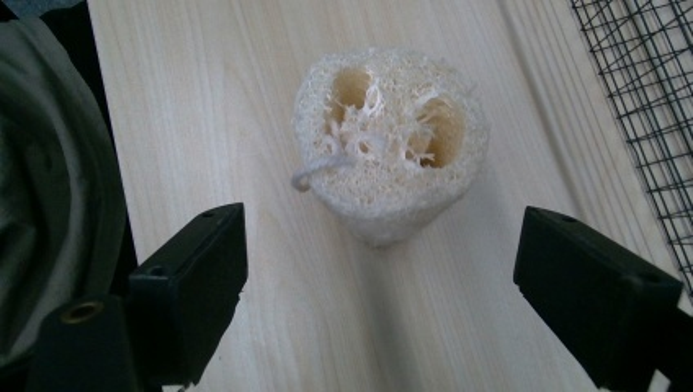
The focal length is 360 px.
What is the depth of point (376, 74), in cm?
10.9
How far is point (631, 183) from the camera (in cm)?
18.0
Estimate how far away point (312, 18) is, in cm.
19.8
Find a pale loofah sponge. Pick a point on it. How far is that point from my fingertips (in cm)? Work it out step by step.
Where the fingertips would meet: pixel (374, 216), depth: about 11.2 cm
Pale loofah sponge: pixel (391, 126), depth: about 10.5 cm
Forward = object depth - fingertip depth = 10.5 - 11.2 = -0.7 cm
Right of the fingertips: about 0.5 cm
Down from the fingertips: about -2.7 cm
Distance = sqrt(forward^2 + right^2 + down^2) = sqrt((-0.7)^2 + 0.5^2 + (-2.7)^2) = 2.8 cm
